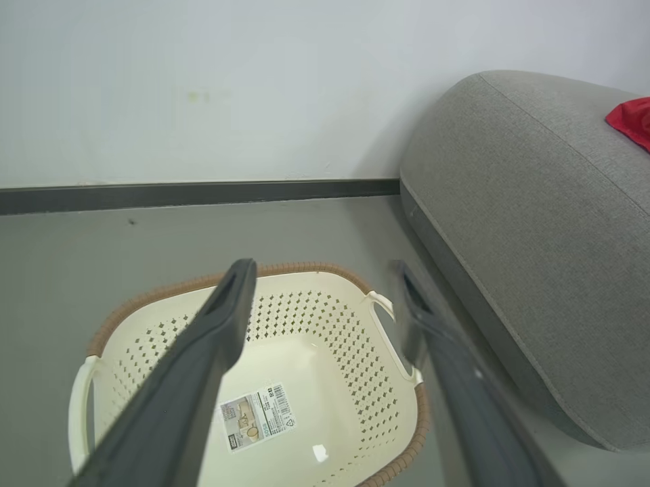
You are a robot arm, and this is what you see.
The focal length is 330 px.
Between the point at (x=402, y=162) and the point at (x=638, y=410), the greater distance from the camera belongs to the point at (x=402, y=162).
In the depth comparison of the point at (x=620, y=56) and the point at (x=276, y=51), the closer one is the point at (x=276, y=51).
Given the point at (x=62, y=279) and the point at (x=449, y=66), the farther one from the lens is the point at (x=449, y=66).
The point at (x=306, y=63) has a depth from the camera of 49.8 cm.
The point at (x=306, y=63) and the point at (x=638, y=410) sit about 60.7 cm from each other.
